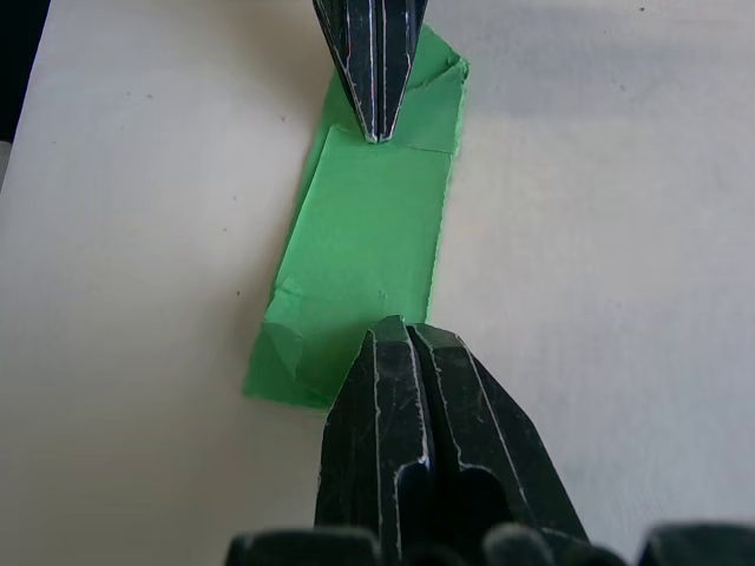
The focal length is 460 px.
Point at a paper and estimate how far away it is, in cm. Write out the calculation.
Location: (358, 262)
Opposite edges: (298, 200), (438, 239)
Size in pixels = sqrt((438 - 298)^2 + (239 - 200)^2) = 145 px
Physical size ≈ 3.6 cm
Depth = focal length * physical size / size in pixels = 460 * 3.6 / 145 = 11.4 cm
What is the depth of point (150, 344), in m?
0.100
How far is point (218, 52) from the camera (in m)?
0.136
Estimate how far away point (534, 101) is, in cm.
13.0
